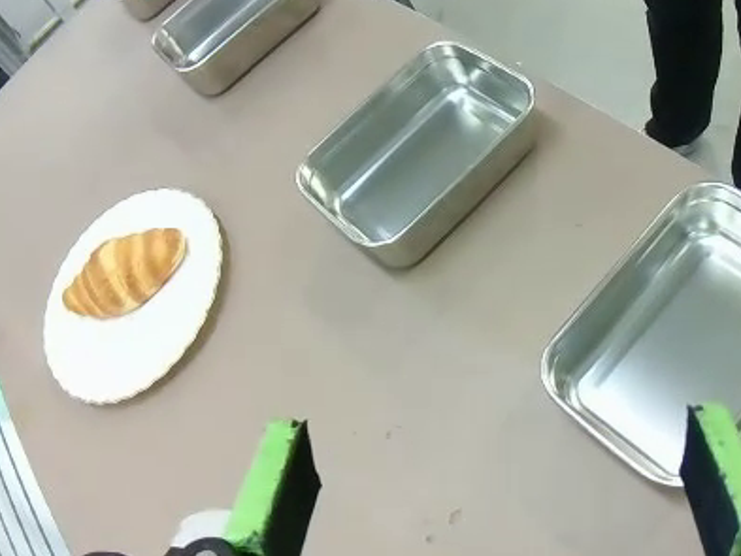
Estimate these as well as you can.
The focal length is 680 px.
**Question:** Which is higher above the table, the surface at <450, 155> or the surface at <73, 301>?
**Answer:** The surface at <73, 301> is higher.

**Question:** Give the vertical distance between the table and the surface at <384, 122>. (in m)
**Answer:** It's 0.029 metres up.

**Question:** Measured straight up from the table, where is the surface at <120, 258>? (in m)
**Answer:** It's 0.045 metres up.

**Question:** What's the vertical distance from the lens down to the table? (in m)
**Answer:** The camera is at 0.445 metres.

